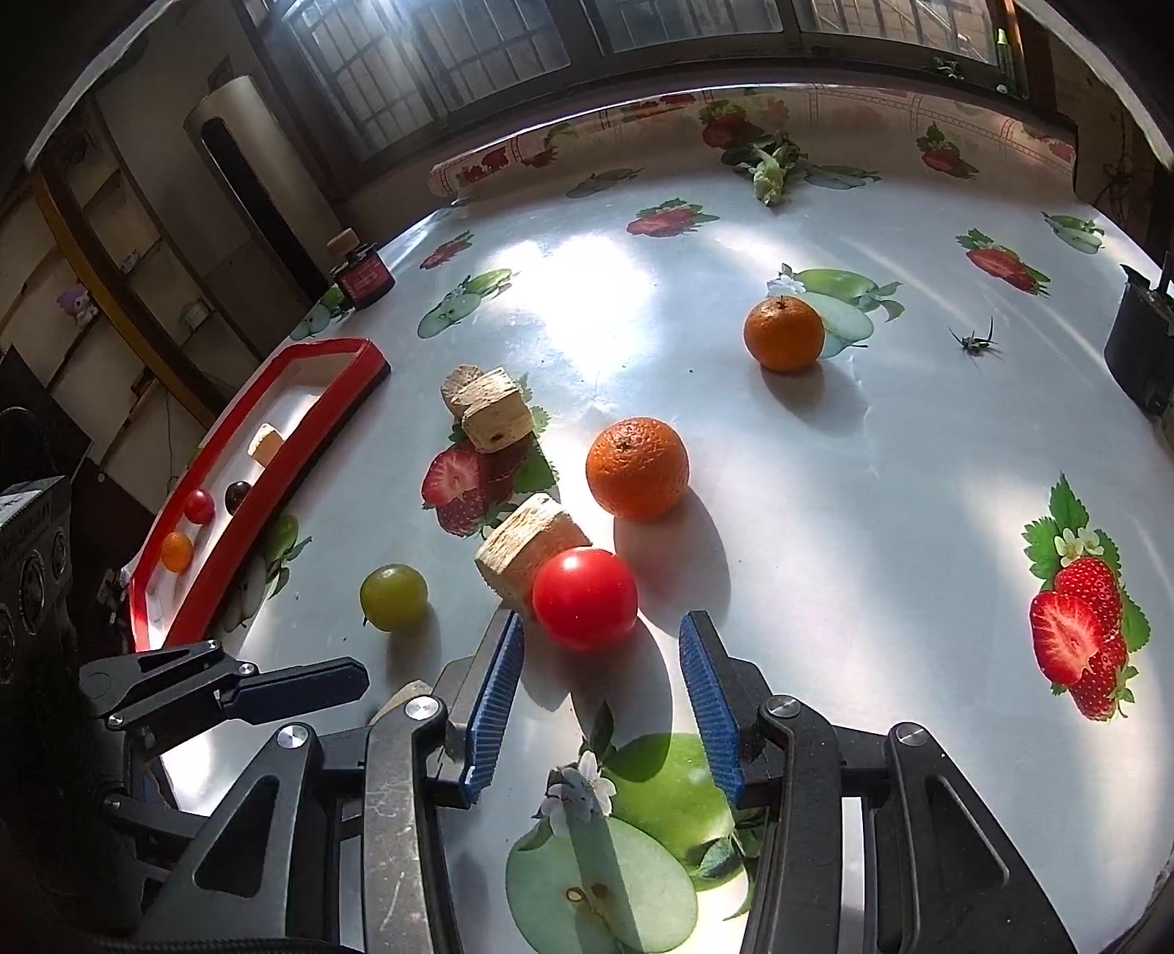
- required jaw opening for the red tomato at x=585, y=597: 3.1 cm.
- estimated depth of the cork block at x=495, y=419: 18.8 cm.
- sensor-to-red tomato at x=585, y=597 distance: 12.6 cm.
